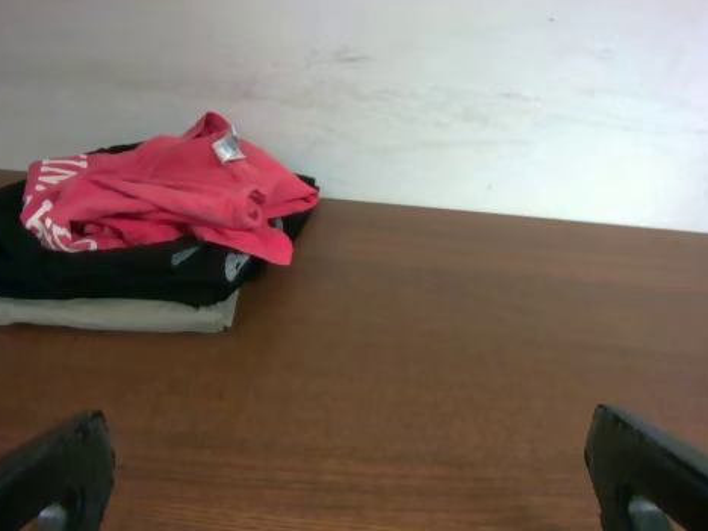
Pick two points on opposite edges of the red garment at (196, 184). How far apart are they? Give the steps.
Actual size ≈ 27.4 cm
Edges: (28, 174), (317, 192)
Apparent size = √((317 − 28)² + (192 − 174)²) = 290 px
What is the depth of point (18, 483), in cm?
6.9
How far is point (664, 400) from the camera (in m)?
0.359
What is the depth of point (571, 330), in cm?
42.8
